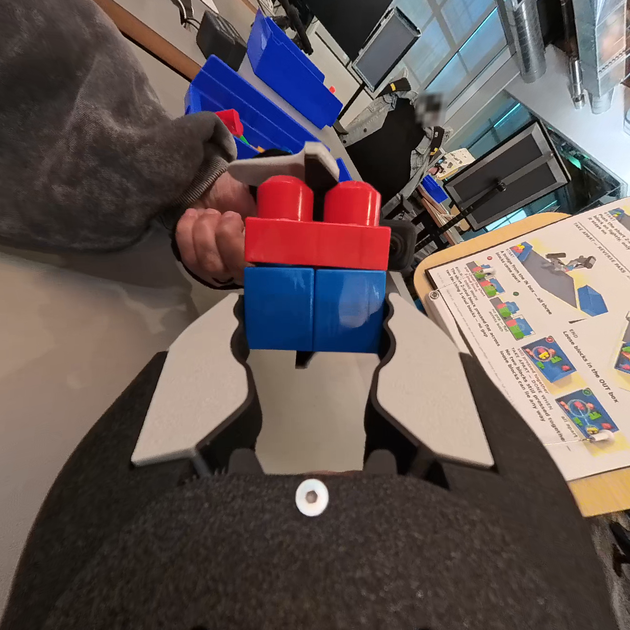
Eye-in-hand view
camera-to-point <60, 324> distance (millimetres): 191
estimated depth of point <291, 311> (millimetres): 118
lens-to-point <529, 476> distance (millimetres): 56
depth margin point <330, 12> over point <173, 264> (millimetres): 2631
point <565, 445> camera depth (millimetres): 280
